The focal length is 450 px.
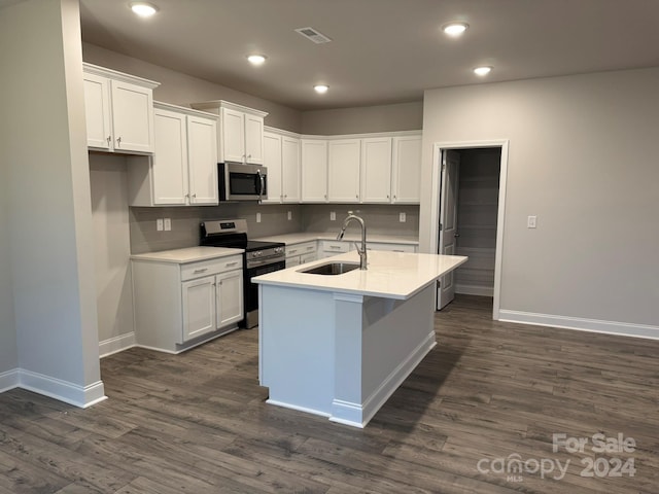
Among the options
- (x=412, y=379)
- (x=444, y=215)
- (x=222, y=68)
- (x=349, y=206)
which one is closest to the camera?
(x=412, y=379)

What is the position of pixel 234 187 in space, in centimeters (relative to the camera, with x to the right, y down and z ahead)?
(-101, -63, 475)

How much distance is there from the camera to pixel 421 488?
2.19 meters

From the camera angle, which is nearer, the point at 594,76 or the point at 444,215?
the point at 594,76

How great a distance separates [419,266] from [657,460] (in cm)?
183

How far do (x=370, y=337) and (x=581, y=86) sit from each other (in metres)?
3.66

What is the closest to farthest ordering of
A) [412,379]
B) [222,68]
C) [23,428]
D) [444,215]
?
1. [23,428]
2. [412,379]
3. [222,68]
4. [444,215]

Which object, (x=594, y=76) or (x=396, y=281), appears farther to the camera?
(x=594, y=76)

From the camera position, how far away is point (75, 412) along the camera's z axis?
9.63 feet

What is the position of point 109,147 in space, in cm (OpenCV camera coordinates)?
(-171, -77, 347)

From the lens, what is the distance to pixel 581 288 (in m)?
4.77

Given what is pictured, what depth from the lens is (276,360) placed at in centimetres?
307

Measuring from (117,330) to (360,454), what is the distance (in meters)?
2.66

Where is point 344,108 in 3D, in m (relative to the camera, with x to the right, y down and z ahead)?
(0.22, -2.01, 6.46)

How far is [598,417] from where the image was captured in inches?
115

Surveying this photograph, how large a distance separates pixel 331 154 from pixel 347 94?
909 millimetres

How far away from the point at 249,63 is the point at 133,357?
290 centimetres

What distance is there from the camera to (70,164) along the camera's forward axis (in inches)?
112

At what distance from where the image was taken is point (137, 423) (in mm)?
2785

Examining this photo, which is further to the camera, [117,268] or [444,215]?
[444,215]

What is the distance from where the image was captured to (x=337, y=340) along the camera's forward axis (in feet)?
9.16

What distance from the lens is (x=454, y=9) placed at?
9.76 feet

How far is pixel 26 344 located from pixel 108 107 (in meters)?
1.88
